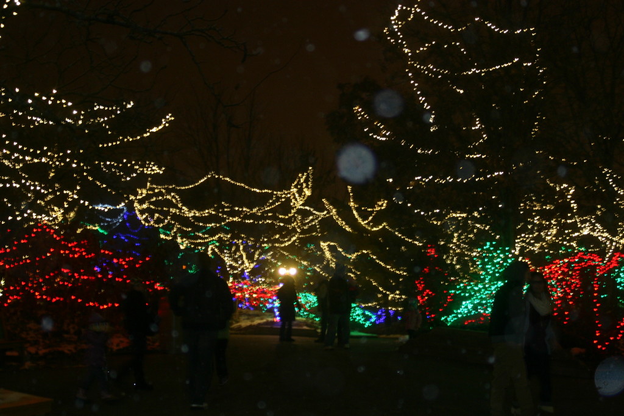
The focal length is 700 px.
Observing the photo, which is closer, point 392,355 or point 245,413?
point 245,413

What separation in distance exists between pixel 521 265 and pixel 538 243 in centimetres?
1483

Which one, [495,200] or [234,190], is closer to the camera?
[495,200]

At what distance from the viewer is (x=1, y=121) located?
50.7ft

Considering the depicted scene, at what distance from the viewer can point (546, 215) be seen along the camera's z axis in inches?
866

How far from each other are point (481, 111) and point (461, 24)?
8.62ft

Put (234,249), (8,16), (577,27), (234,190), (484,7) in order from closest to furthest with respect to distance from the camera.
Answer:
1. (8,16)
2. (577,27)
3. (484,7)
4. (234,249)
5. (234,190)

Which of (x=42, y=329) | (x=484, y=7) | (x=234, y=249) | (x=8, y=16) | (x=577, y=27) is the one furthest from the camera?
(x=234, y=249)

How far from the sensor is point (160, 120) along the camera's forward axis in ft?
38.0

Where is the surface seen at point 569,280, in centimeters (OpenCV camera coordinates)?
(504, 143, 1367)

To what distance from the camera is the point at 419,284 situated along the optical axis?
81.3 feet

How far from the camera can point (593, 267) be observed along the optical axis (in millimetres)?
13352

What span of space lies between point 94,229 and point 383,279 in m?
15.3

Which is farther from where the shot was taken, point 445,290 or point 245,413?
point 445,290

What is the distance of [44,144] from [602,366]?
14.0 m

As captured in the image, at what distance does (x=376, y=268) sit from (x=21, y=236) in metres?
17.9

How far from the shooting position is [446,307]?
23125mm

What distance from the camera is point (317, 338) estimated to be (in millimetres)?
20734

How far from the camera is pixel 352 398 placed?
9.06 m

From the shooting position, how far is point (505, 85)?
1995 cm

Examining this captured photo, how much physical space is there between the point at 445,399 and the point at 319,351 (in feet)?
21.5

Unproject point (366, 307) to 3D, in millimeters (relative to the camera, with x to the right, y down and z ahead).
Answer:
(2358, 4308, 30203)

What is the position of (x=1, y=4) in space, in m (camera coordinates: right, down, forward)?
(-3.24, -2.12, 7.29)
